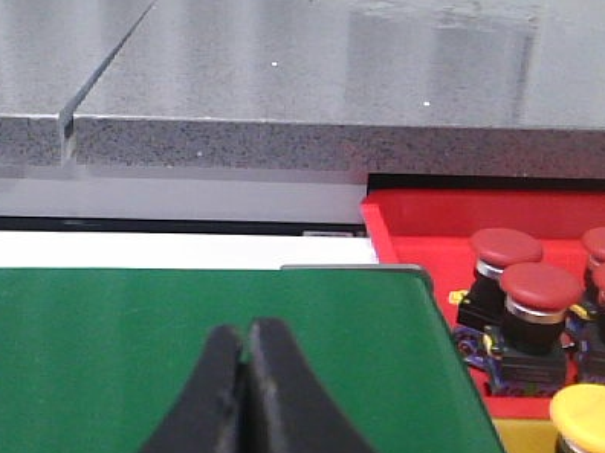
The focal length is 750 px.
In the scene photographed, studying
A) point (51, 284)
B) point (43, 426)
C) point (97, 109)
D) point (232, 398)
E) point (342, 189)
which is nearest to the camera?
point (232, 398)

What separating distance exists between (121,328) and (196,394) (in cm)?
25.6

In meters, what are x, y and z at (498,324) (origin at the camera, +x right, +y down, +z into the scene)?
(0.103, 0.051, 0.409)

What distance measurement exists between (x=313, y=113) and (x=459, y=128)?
0.336 feet

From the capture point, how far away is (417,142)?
0.534m

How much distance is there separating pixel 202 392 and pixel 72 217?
50.4 centimetres

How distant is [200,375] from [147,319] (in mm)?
256

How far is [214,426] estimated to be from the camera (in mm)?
84

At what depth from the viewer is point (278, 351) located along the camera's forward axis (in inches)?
4.02

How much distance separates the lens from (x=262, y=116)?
0.530 meters

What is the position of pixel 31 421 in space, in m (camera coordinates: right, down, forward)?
(-0.102, 0.073, 0.281)

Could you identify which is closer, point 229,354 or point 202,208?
point 229,354

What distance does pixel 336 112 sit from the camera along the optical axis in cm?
54.6

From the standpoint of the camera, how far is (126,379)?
0.307 meters

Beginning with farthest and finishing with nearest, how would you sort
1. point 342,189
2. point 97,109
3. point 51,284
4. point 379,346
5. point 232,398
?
point 342,189
point 97,109
point 51,284
point 379,346
point 232,398

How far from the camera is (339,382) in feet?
1.032

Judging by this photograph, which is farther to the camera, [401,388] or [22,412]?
[401,388]

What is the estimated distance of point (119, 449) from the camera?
0.894 feet

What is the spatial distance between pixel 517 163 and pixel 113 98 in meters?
0.299

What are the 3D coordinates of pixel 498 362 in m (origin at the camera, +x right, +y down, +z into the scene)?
(0.097, 0.067, 0.387)

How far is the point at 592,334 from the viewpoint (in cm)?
39.9
